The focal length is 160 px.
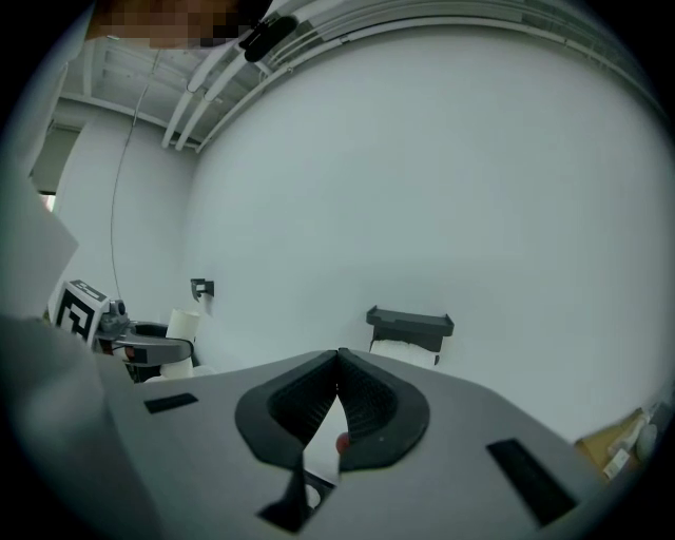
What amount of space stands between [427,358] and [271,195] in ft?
2.47

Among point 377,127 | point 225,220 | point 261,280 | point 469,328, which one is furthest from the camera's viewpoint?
point 225,220

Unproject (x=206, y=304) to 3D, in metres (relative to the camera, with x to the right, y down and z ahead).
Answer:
(-0.924, 0.236, 0.907)

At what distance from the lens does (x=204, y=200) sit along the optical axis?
3.451 feet

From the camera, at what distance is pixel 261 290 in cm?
60.6

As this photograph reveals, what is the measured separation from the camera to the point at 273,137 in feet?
2.13

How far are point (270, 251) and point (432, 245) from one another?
543 millimetres

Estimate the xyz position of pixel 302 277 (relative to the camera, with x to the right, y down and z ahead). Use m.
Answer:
(-0.120, 0.025, 0.505)

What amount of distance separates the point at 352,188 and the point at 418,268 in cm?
29.0

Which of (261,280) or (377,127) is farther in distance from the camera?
(261,280)

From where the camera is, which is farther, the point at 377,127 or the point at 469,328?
the point at 377,127

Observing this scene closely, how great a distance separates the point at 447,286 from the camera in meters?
0.32

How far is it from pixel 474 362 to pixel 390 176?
1.690ft

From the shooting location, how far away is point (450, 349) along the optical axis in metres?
0.30

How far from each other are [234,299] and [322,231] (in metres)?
0.59

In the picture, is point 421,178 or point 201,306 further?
point 201,306

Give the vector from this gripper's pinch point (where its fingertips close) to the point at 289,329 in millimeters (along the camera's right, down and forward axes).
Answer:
(-167, 154, 418)

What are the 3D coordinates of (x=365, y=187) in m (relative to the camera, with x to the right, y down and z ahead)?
(0.074, -0.236, 0.419)

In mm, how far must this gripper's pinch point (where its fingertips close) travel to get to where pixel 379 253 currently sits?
322

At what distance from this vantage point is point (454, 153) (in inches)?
12.14

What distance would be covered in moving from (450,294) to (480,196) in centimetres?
24.7

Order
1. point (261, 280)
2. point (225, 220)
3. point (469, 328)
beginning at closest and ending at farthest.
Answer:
point (469, 328), point (261, 280), point (225, 220)

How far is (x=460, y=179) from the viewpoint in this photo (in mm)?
306

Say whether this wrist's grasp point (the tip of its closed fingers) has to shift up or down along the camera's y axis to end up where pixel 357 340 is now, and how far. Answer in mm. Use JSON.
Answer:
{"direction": "down", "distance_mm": 136}

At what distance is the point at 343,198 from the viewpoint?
44.9 centimetres

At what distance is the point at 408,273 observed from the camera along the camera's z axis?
1.179 ft

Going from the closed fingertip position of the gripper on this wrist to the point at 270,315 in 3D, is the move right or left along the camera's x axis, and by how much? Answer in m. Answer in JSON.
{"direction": "left", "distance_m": 0.258}
